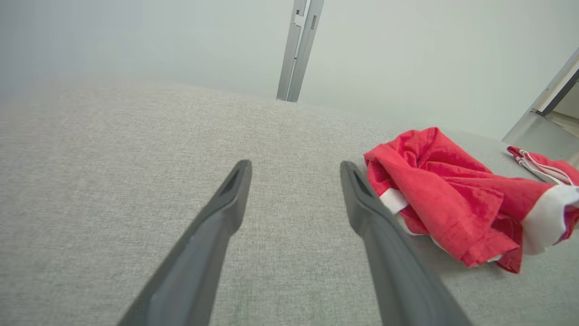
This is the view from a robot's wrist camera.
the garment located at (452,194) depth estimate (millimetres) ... 191
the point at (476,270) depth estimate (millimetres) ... 204
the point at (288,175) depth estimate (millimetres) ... 247
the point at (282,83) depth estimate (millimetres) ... 714
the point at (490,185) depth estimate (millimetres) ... 194
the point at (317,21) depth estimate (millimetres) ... 612
